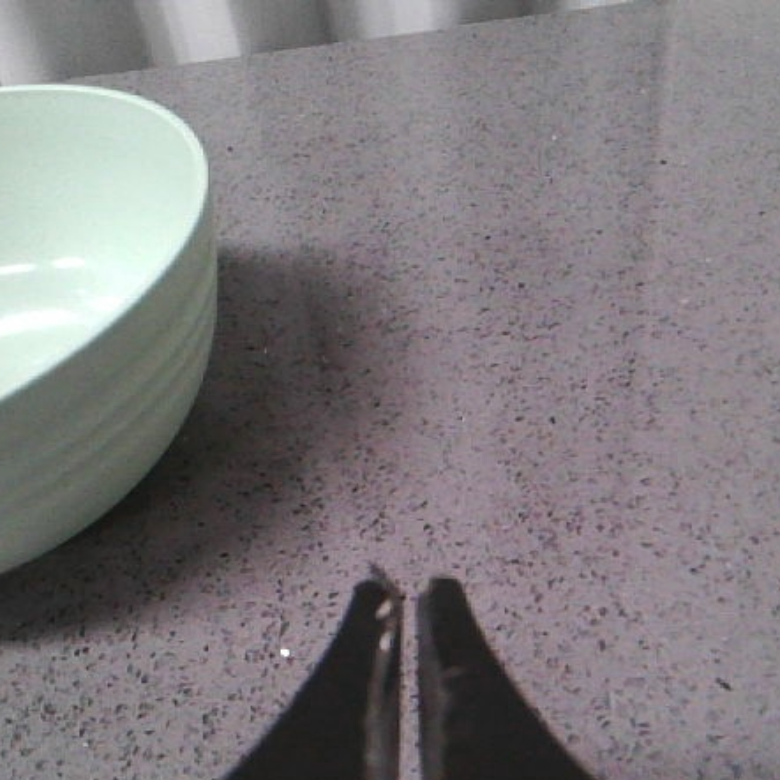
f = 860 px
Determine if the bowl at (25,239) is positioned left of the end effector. Yes.
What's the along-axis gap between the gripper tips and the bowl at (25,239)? About 242 mm.
